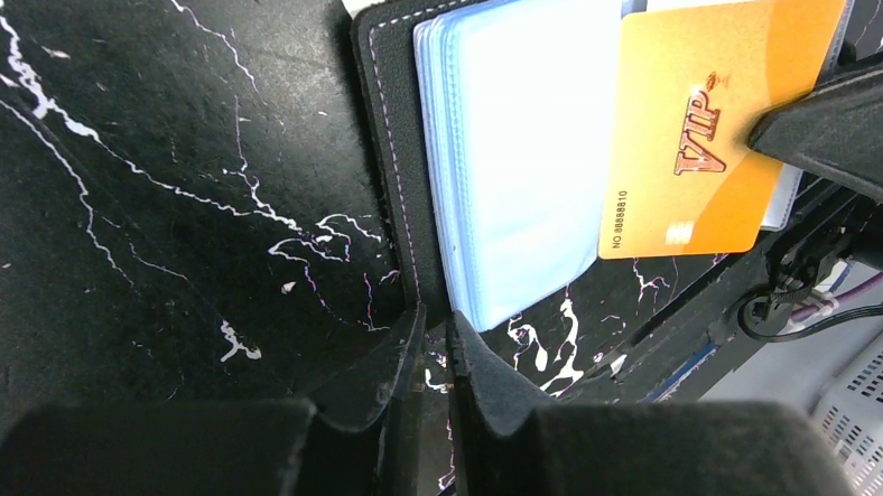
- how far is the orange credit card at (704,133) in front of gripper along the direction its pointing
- Roughly 4.0 centimeters ahead of the tips.
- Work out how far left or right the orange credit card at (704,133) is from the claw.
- 8.2 centimeters right to line up with the orange credit card at (704,133).
